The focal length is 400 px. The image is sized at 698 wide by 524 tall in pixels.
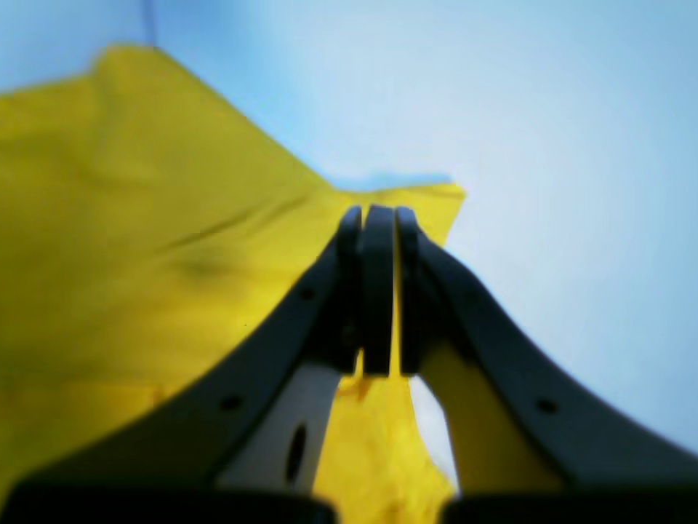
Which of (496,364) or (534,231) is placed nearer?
(496,364)

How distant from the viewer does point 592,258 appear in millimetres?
226

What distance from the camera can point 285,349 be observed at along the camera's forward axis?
0.228 ft

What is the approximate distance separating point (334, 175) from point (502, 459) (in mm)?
161

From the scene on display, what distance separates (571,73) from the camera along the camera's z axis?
20.4 cm

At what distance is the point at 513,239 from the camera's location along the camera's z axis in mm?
218

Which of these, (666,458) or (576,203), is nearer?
(666,458)

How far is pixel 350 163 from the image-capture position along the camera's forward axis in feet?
0.66

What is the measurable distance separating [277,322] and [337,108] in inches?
5.74

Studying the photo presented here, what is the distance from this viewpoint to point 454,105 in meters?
0.20

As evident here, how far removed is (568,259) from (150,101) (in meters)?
0.23

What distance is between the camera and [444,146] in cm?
20.4

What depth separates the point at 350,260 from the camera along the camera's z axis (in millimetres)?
93

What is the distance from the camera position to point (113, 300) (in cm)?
19.5

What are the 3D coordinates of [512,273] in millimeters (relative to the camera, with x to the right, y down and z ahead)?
(95, 6, 221)

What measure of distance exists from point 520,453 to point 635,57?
25.0cm

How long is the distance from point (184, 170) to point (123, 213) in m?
0.03

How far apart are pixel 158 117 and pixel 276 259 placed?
0.08m

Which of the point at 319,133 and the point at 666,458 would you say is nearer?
the point at 666,458

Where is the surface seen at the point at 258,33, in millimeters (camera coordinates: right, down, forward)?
(-40, -103, 184)

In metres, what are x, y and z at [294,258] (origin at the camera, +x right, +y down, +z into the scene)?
(-0.026, -0.002, 0.202)
